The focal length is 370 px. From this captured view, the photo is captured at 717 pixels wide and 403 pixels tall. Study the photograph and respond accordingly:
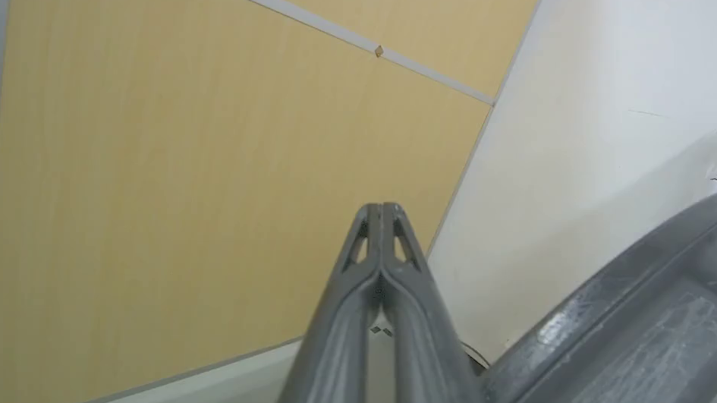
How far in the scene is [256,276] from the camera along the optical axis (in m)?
0.74

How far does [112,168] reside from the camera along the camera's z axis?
476 mm

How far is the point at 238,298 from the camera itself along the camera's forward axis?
2.428 feet

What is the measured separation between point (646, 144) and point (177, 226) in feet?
3.08

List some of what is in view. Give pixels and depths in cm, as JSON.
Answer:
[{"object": "yellow panel", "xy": [171, 157], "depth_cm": 51.8}]

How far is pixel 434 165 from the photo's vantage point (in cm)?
95.5

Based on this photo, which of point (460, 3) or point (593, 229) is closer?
point (460, 3)

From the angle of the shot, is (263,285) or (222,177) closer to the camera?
(222,177)

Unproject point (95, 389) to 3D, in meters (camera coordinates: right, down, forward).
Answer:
(-0.433, 0.310, 0.630)

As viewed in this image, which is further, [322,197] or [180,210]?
[322,197]

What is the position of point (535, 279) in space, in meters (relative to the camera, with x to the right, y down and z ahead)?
(0.465, 0.209, 0.948)

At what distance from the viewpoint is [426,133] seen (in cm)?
86.6

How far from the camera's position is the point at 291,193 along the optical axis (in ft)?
2.27

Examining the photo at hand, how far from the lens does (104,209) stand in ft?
1.62

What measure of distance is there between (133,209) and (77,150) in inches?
4.27

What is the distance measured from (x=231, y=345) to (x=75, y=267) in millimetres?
373

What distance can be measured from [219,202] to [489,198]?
72.5 centimetres

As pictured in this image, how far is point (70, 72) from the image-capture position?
398mm
